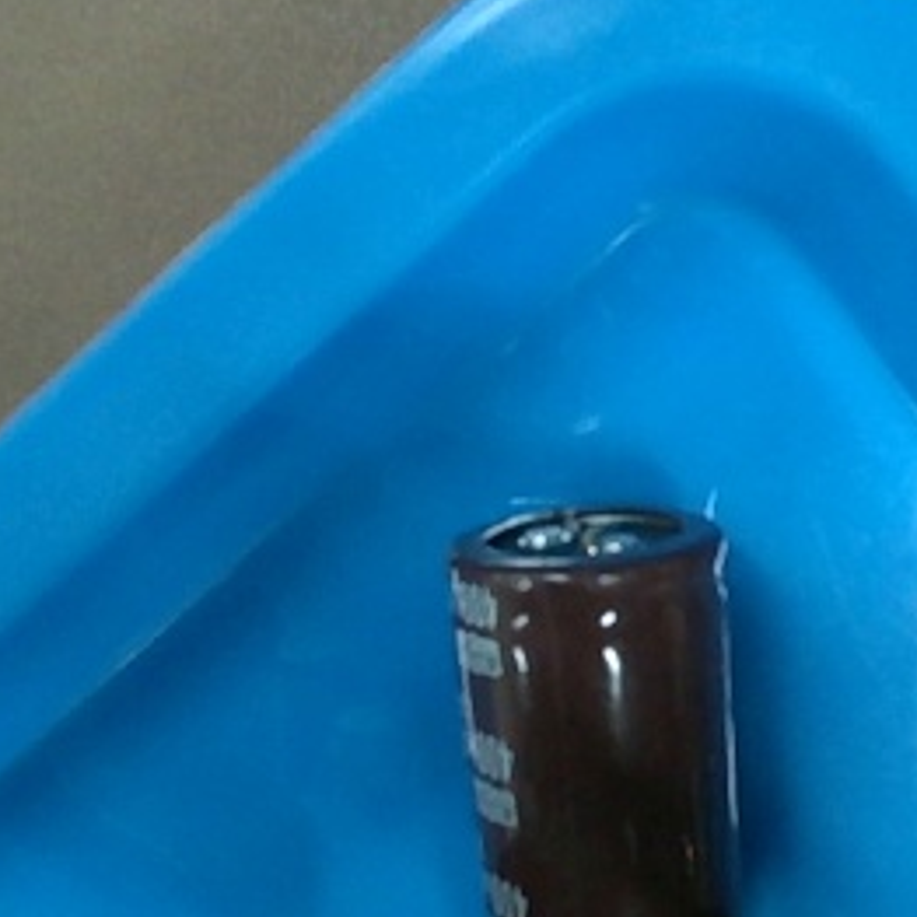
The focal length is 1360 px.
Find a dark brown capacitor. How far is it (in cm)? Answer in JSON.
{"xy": [600, 799], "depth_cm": 13.5}
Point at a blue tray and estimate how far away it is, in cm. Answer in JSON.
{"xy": [211, 435], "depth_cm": 12.7}
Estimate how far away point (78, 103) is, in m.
0.153
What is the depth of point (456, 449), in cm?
15.6
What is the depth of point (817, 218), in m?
0.141
